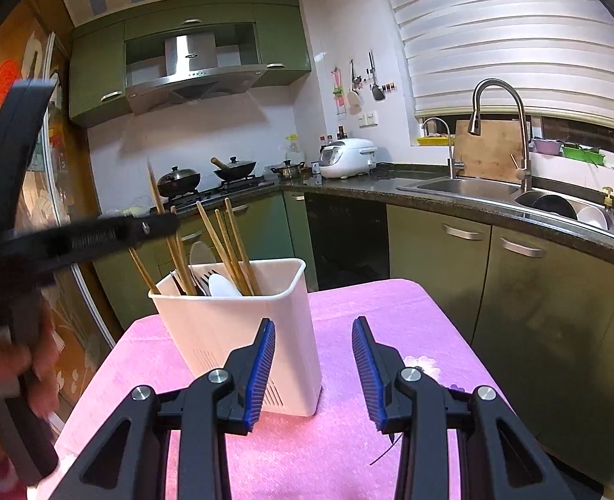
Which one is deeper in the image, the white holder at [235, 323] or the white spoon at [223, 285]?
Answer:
the white spoon
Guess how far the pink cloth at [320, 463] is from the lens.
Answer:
approx. 181 mm
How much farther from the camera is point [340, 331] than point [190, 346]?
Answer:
approx. 144 mm
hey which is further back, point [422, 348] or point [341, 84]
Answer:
point [341, 84]
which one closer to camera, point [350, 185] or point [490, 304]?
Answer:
point [490, 304]
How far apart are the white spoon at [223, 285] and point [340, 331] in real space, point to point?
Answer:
approx. 208 mm
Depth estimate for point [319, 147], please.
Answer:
approx. 1909 mm
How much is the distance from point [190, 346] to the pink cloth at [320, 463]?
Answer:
approx. 167 mm
